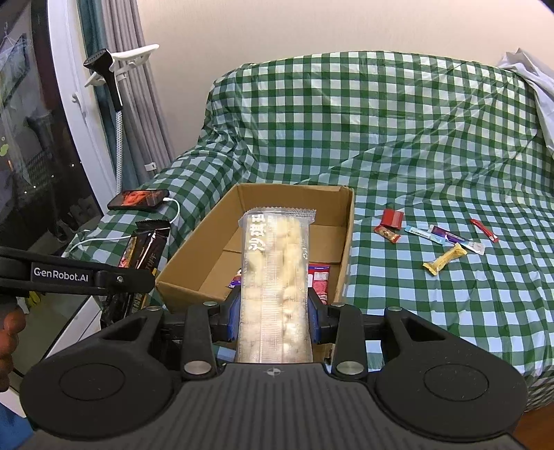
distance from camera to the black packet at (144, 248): 19.8 centimetres.
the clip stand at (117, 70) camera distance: 65.7 centimetres.
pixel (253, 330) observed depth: 11.5 centimetres.
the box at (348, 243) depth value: 38.7 centimetres.
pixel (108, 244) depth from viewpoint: 42.4 centimetres.
